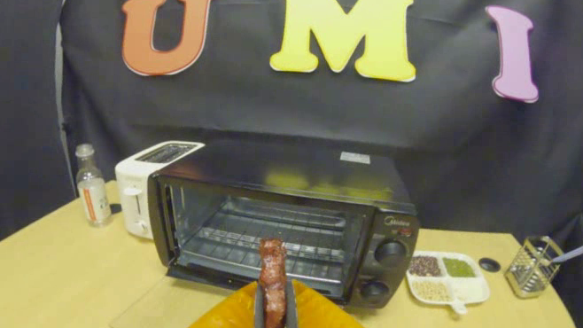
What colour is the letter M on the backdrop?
The letter M is yellow.
Depth to the point at x=73, y=161, please.
I'd estimate 78.2 centimeters.
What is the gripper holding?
It is holding a reddish-brown, sausage-like object.
Need to know the nearer one: the point at x=109, y=28 or the black toaster oven @ x=287, y=225.
The closer one is the black toaster oven @ x=287, y=225.
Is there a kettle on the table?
No, there isn't one.
I wonder if the point at x=340, y=290 is further away from the camera than the point at x=106, y=84.
no
Which is closer to the camera if you compare the point at x=90, y=182 and the point at x=174, y=104?
The point at x=90, y=182, by the look of it.
